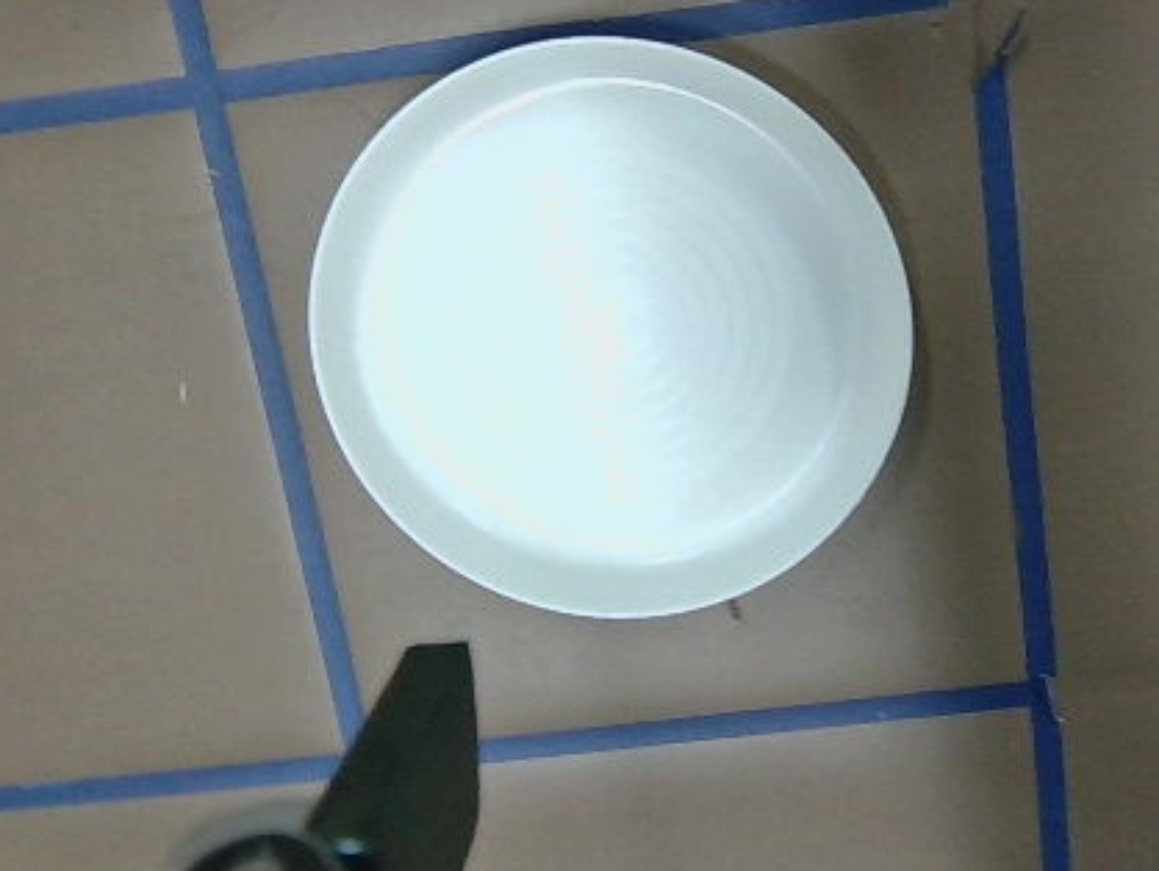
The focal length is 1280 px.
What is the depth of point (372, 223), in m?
0.35
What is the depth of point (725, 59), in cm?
34.2
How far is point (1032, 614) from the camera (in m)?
0.37
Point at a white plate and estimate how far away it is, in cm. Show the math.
Pixel: (611, 300)
Opposite edges: (340, 191), (880, 462)
Apparent span = √((880 − 340)² + (462 − 191)²) = 604 px
Physical span ≈ 16.6 cm
Depth = focal length × physical span / apparent span = 1280 × 16.6 / 604 = 35.2 cm
